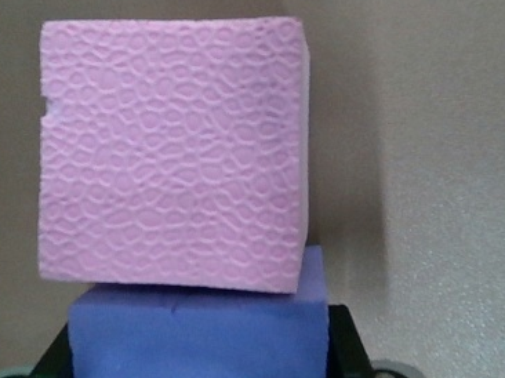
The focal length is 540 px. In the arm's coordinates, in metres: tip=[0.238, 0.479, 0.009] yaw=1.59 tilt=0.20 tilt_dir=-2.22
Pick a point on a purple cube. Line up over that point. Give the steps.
Purple cube: pixel (199, 370)
Where the gripper would land: (212, 324)
Error right in the image ≈ 0.007 m (measured parallel to the ground, though from here the point appears left of the landing spot)
Error up in the image ≈ 0.006 m (measured parallel to the ground, though from here the point appears below the landing spot)
Image right, in the arm's axes = (cos(yaw), sin(yaw)) = (cos(1.59), sin(1.59)) = (-0.019, 1.000)
Image up, in the arm's axes = (-sin(yaw), cos(yaw)) = (-1.000, -0.019)
Move = error right × image right + error up × image up = 0.007 × (-0.019, 1.000) + 0.006 × (-1.000, -0.019) = (-0.006, 0.007) m
New position = tip + move = (0.238, 0.479) + (-0.006, 0.007) = (0.232, 0.486) m
Distance to move = √((-0.006)² + 0.007²) = 0.009 m
Lined up before the move (within 0.02 m)? 0.009 < 0.02, so yes
